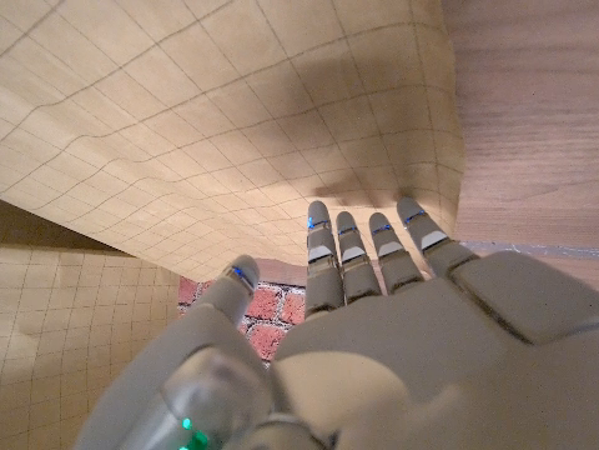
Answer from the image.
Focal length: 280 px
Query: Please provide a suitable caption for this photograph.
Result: A robotic hand reaches toward a tan sheet with a grid pattern.
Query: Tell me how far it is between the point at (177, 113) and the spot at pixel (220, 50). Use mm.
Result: That's roughly 36 mm.
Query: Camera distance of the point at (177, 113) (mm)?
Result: It's about 127 mm away.
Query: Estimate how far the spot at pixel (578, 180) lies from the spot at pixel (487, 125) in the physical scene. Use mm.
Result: Close to 68 mm.
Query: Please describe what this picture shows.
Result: A grey robotic hand with small blue and green lights reaches toward a rumpled tan sheet marked with grid lines, with a red brick-patterned surface and a wood-grained surface also in view.
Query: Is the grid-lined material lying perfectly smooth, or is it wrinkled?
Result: The grid-lined material is wrinkled.
